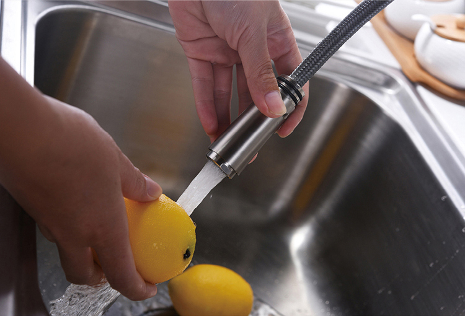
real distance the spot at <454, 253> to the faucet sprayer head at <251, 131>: 205 mm.
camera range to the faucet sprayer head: 397 mm.
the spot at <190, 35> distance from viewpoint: 474 mm.
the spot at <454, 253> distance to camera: 434 mm.
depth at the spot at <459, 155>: 462 mm.
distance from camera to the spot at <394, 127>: 507 mm.
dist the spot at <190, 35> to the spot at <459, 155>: 270 mm.
